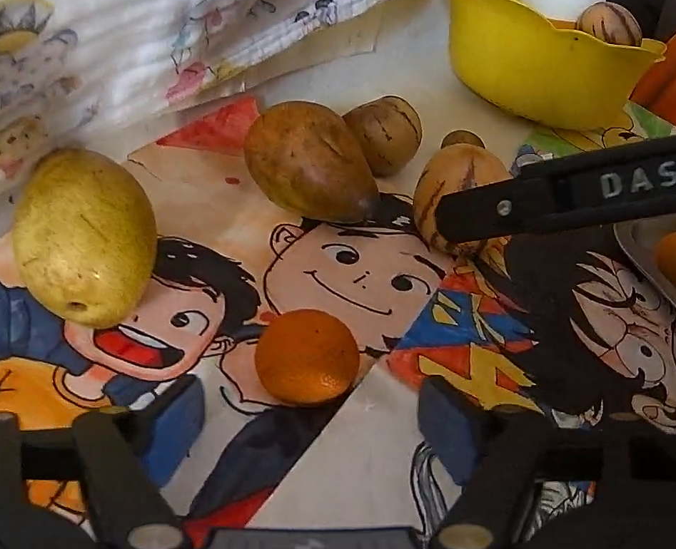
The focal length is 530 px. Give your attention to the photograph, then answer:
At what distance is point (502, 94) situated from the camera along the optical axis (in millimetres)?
401

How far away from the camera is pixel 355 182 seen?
237 millimetres

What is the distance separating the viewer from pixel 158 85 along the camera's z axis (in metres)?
0.208

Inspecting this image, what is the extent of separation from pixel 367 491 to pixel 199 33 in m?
0.189

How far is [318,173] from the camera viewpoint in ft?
0.760

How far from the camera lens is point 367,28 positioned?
0.390m

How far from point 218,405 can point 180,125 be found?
0.534 feet

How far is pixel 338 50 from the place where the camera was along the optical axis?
37.3cm

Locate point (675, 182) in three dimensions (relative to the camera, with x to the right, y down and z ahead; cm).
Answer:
(8.5, -2.2, 11.2)

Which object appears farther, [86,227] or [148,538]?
[86,227]

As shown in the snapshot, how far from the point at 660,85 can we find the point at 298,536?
853mm

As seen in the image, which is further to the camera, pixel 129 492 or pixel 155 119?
pixel 155 119

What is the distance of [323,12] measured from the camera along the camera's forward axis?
0.287 m

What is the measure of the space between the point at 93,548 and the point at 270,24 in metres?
0.265

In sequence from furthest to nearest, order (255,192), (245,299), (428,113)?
(428,113) > (255,192) > (245,299)

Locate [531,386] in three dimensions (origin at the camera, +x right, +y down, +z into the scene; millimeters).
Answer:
(77, 45, 197)

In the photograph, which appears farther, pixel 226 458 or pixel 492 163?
pixel 492 163

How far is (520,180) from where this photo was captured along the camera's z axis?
0.151 meters

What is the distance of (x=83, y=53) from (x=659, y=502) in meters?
0.196

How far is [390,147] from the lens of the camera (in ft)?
0.928

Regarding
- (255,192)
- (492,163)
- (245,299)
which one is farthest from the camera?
(255,192)

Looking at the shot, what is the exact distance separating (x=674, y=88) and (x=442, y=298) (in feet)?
2.311

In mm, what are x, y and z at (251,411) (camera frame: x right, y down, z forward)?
(-28, 45, 169)
